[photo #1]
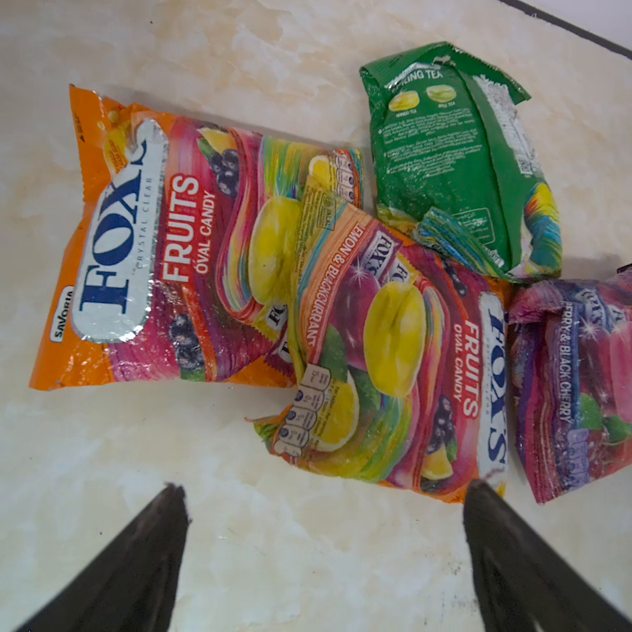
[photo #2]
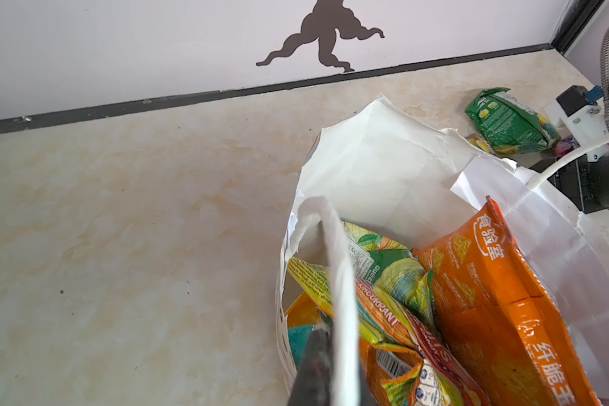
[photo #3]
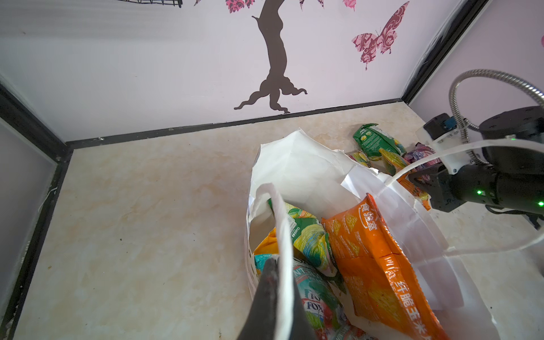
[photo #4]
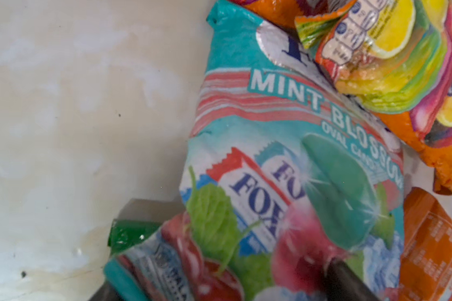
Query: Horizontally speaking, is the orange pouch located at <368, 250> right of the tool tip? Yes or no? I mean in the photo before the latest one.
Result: yes
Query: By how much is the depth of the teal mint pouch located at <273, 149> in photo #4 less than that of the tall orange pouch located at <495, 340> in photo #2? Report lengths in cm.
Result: 11.9
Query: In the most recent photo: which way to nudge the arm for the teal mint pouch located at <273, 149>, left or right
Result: right
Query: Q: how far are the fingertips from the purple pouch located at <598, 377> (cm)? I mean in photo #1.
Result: 17.7
